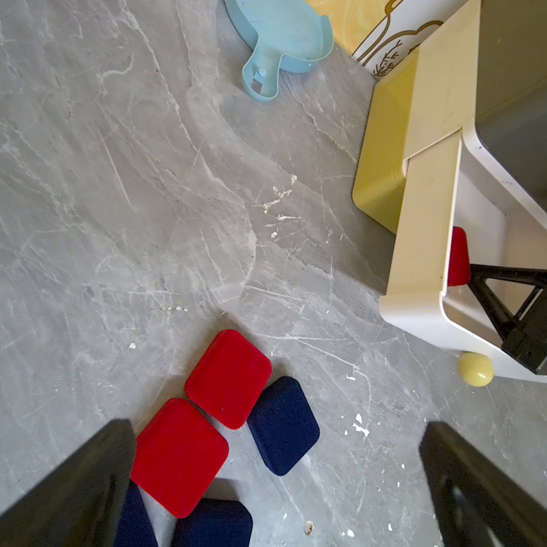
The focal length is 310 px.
Would a 18 centimeters advance of the TCP along its approach vector fall short of the light blue dustpan? Return a boolean.
Answer:
True
Horizontal and vertical move so the jaws point at the light blue dustpan?
Answer:
Right 2.0 centimeters, up 15.0 centimeters.
Fingertips to the pale yellow knob at (475, 365): how far?
Answer:
Approx. 22.8 centimeters.
